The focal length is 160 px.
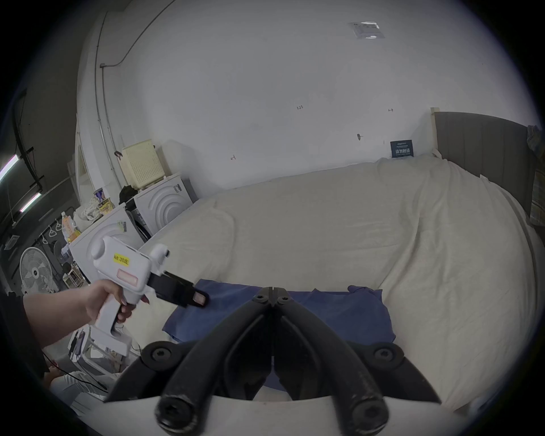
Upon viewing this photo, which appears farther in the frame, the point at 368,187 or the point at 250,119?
the point at 250,119

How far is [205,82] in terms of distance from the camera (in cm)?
97.3

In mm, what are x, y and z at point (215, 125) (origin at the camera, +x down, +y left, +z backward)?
(-784, 481, -1173)

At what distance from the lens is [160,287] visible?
21.5cm

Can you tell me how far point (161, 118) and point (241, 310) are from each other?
6.702 feet

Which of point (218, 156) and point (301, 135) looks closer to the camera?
point (301, 135)

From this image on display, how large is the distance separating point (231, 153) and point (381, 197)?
1176 mm

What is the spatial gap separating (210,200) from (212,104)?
2.695 feet

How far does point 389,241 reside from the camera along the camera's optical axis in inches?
12.45

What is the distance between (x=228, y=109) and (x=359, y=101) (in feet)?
3.192

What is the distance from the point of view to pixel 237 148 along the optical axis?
1228 mm

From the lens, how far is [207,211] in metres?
0.981

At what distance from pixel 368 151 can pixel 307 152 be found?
0.437m

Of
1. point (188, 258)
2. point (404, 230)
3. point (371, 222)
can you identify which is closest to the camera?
point (404, 230)

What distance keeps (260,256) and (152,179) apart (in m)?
1.573

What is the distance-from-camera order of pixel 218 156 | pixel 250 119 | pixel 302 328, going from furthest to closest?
pixel 218 156
pixel 250 119
pixel 302 328

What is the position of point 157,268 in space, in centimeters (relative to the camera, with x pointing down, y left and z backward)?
(9.2, 21.2, -23.8)

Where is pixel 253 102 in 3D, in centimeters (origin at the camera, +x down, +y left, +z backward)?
(-85.4, 14.4, -99.3)

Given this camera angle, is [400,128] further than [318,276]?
Yes

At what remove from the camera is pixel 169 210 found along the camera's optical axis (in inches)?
50.21

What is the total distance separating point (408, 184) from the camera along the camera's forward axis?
0.486 metres

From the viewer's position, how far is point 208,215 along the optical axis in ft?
2.928

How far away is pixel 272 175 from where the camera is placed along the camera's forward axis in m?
1.258
